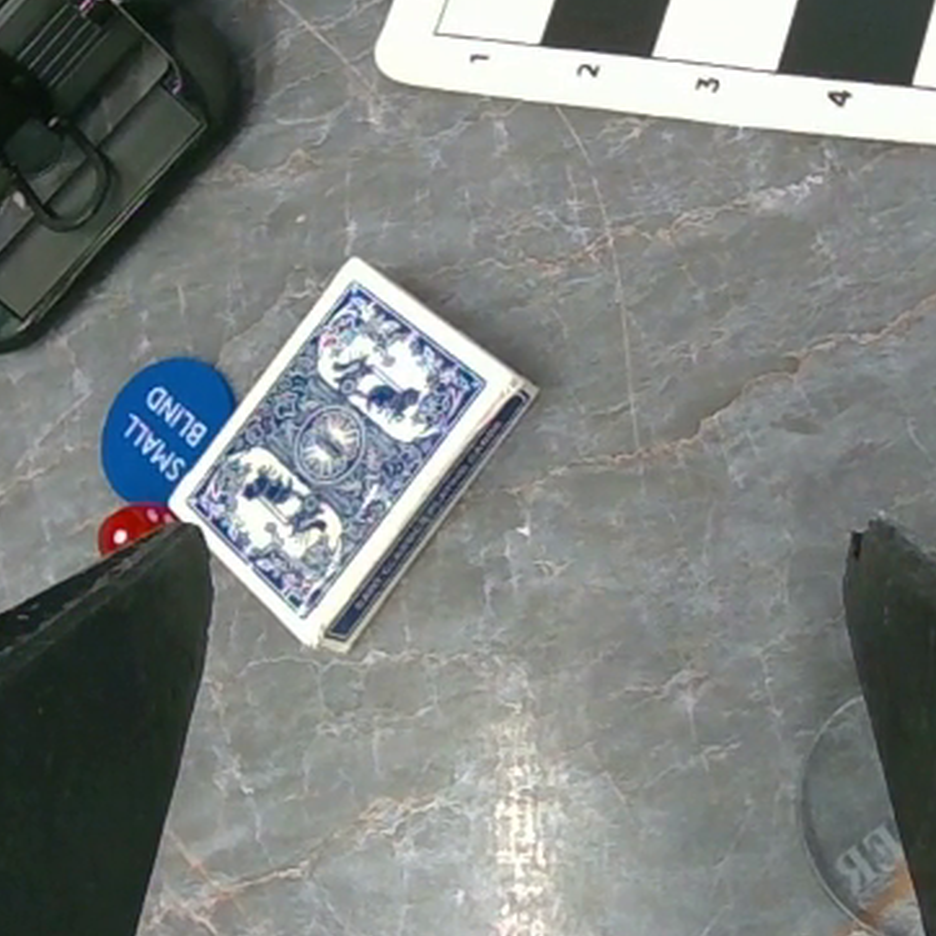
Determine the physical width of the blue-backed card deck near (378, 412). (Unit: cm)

8.8 centimeters

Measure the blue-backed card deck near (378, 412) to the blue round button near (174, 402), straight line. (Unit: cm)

8.2 centimeters

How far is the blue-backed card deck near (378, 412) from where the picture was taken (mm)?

302 millimeters

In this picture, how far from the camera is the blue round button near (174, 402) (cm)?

34.6 centimeters

